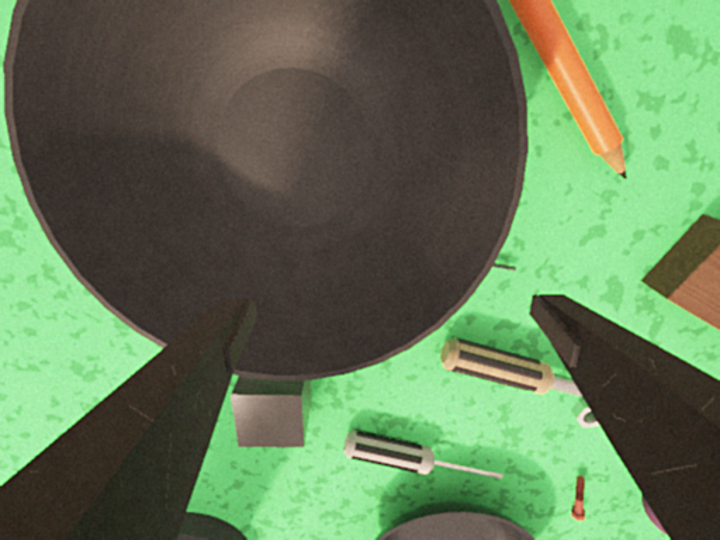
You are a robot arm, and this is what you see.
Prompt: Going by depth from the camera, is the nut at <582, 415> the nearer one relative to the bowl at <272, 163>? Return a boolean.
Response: False

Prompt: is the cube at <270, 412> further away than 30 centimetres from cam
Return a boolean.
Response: False

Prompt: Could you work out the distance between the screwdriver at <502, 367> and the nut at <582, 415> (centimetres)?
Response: 8

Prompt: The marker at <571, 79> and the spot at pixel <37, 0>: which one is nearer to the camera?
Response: spot at pixel <37, 0>

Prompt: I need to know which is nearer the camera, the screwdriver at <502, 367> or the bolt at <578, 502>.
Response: screwdriver

